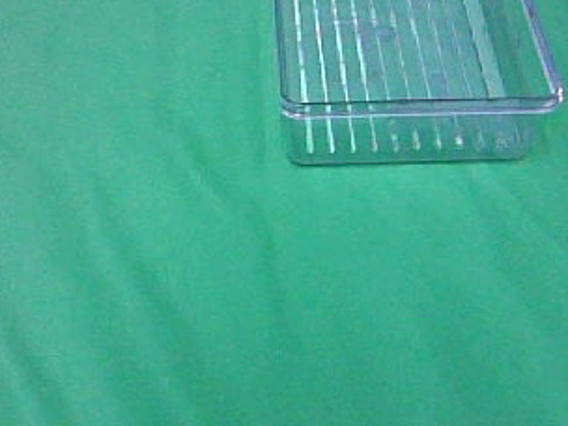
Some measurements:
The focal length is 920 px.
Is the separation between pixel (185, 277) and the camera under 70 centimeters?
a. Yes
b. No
a. Yes
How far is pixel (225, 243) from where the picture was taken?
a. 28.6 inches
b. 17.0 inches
b. 17.0 inches
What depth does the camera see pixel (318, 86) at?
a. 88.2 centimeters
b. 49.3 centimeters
b. 49.3 centimeters
